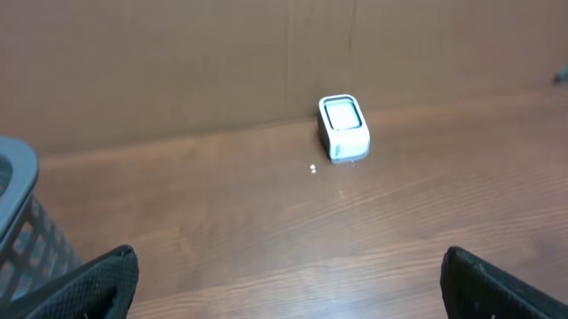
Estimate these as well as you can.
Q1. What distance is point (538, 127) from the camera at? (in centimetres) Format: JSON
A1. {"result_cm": 71.6}

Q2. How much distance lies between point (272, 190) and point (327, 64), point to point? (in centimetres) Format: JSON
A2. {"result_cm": 30.8}

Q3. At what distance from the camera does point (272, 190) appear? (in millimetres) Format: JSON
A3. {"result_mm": 578}

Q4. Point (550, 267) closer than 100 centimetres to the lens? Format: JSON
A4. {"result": true}

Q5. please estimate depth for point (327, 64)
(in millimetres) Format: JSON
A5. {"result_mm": 645}

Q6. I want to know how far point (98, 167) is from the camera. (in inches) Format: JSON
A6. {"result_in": 24.3}

